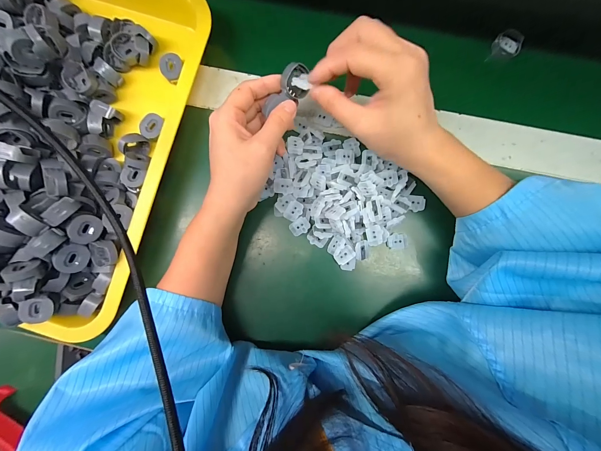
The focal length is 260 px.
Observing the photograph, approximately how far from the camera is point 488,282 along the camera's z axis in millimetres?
214

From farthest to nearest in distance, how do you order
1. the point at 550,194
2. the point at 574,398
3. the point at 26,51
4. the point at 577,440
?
the point at 26,51 > the point at 550,194 > the point at 574,398 > the point at 577,440

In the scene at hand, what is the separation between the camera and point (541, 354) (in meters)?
0.175

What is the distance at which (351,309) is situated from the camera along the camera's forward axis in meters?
0.281

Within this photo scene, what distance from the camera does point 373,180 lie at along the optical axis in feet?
0.862

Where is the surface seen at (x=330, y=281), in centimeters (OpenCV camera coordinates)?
(3.3, 6.3, 28.6)

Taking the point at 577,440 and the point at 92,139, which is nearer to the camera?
the point at 577,440

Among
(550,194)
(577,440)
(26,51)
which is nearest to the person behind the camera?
(577,440)

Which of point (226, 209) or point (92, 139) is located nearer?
point (226, 209)

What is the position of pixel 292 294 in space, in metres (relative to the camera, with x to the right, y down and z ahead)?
(-0.009, 0.077, 0.286)

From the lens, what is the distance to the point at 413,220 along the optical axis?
0.281m

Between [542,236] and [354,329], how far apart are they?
0.184 m

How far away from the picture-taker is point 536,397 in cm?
16.8

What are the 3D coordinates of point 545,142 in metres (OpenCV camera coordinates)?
(0.266, -0.090, 0.279)

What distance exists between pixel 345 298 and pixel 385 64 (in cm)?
21.9

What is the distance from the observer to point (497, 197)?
212mm

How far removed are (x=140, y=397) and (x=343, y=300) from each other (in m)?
0.198

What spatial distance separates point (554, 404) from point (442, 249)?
5.79 inches

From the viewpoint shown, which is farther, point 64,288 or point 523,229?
point 64,288

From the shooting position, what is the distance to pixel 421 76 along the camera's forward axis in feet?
0.591

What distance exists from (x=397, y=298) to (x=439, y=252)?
6.8 centimetres

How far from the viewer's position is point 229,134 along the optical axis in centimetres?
21.1

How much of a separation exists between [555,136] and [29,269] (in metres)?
0.531
